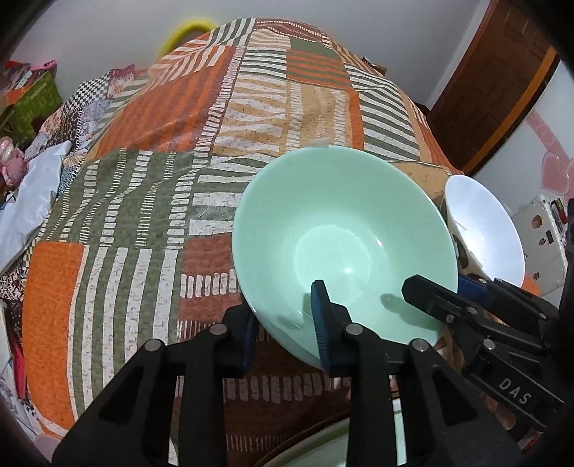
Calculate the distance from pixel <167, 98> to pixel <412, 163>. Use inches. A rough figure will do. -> 13 in
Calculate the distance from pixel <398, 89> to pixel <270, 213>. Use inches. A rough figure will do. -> 18 in
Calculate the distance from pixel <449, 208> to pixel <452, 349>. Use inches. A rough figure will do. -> 5 in
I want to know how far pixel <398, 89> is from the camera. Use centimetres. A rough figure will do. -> 36 cm
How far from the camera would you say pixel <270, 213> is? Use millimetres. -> 128 mm
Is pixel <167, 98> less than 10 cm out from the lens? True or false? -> false
